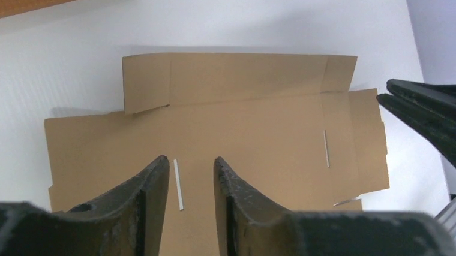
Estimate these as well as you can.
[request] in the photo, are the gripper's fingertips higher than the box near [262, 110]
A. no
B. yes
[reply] A
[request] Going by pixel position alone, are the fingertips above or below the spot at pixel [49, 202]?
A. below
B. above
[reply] B
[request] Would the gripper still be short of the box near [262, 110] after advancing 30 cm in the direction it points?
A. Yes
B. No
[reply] B
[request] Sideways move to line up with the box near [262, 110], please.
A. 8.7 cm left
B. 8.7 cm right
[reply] B
